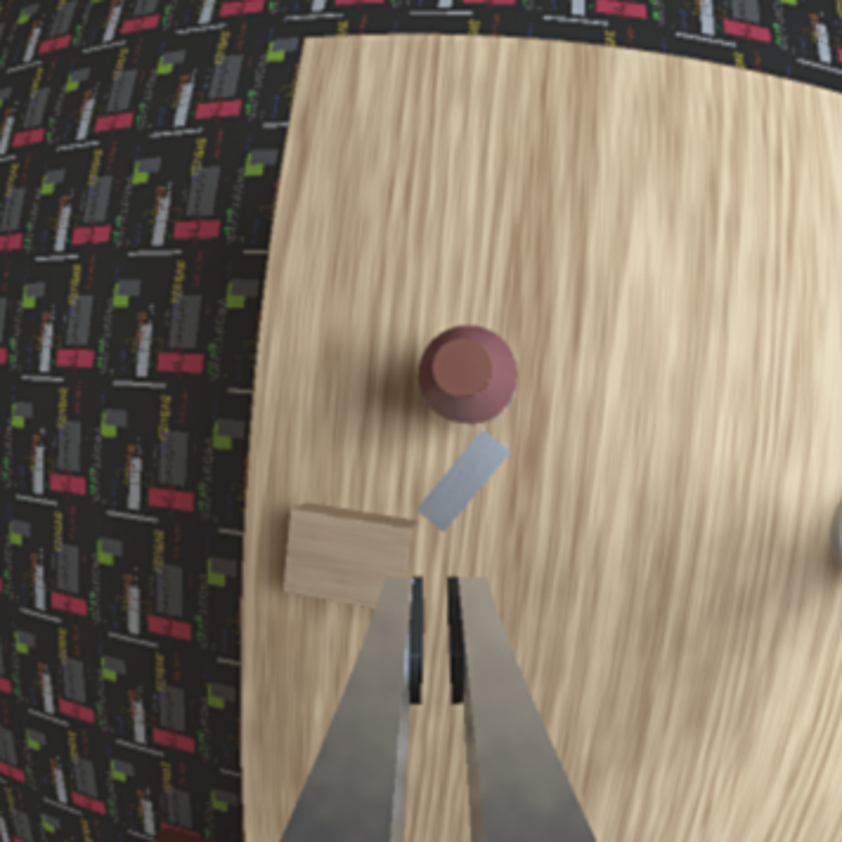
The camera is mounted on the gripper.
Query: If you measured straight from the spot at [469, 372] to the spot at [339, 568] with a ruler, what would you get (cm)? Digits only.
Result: 19.6
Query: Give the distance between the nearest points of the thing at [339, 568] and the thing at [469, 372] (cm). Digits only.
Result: 8.1
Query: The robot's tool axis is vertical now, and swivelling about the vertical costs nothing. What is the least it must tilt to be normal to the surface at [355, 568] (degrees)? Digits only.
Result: 0
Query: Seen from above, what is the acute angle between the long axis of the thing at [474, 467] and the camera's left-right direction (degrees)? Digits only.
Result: 51
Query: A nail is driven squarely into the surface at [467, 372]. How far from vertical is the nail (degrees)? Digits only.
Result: 0
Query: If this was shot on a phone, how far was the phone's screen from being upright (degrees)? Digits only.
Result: 82
